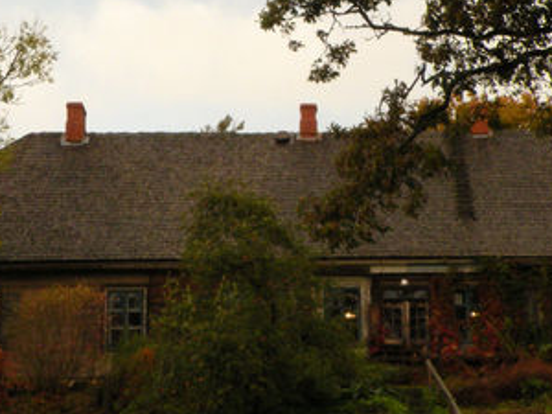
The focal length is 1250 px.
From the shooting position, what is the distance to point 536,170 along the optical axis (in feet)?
117

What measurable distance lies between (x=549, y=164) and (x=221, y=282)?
14.2 meters

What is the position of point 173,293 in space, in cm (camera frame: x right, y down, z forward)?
(-225, 191, 2760)

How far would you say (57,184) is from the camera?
35505 mm

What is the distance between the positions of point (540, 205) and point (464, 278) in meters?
3.59

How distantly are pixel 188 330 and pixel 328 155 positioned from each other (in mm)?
13291

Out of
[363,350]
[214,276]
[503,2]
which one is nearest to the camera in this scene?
[503,2]

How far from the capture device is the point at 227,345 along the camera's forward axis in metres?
24.3

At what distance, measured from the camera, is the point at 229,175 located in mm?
36371

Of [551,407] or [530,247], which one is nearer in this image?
[551,407]

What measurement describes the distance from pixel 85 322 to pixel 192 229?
430 centimetres

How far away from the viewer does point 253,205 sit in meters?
26.0

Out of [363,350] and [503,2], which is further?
[363,350]

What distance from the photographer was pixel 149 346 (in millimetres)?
27949

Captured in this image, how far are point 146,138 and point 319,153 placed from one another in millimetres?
5258

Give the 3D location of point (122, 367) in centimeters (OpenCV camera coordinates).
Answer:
(-343, 357, 2783)

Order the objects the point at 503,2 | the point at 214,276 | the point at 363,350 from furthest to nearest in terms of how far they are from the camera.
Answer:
1. the point at 363,350
2. the point at 214,276
3. the point at 503,2

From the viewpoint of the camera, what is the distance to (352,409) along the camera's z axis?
2652cm

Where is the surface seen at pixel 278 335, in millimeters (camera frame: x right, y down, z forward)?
(55, 2566, 24806)

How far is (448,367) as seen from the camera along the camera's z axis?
31037 mm

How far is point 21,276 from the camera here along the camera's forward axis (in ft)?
107

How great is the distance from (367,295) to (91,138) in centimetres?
1041

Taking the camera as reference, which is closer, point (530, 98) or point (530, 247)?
point (530, 98)
